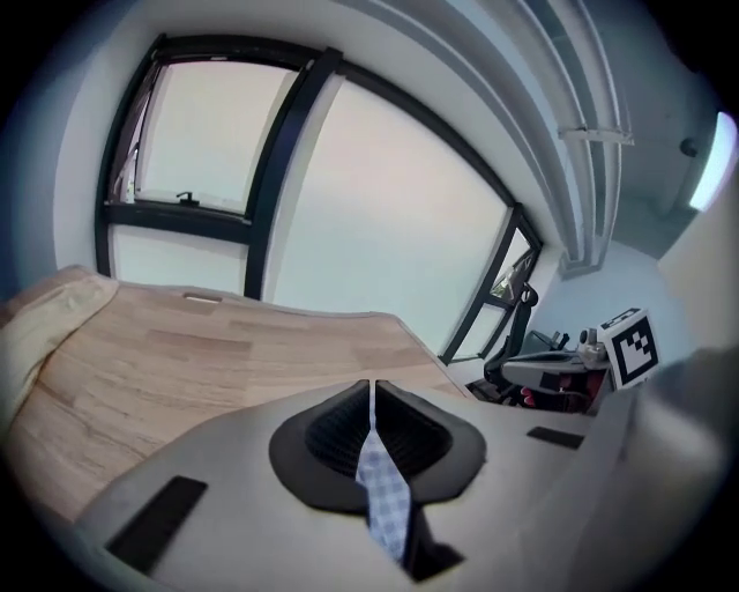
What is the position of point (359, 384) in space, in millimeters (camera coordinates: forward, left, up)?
(101, 7, -55)

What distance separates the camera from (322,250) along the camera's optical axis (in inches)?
33.47

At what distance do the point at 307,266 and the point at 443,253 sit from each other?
2.963ft

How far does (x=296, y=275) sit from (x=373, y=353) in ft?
2.023

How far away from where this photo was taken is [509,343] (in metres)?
1.127

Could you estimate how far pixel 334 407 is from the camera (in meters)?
0.074

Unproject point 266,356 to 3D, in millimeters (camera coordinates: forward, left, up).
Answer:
(309, 211, -123)

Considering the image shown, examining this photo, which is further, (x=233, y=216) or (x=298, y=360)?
(x=233, y=216)

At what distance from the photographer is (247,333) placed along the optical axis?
13.45 inches

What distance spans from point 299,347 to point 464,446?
0.387m

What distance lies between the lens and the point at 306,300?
92.8 centimetres

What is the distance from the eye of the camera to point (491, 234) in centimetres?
127.5

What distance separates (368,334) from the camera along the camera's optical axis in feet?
1.735

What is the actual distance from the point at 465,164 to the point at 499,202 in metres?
0.518

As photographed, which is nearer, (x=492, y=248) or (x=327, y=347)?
(x=327, y=347)

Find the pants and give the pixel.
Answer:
(385, 500)

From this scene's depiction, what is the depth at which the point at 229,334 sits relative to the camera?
31.4 cm
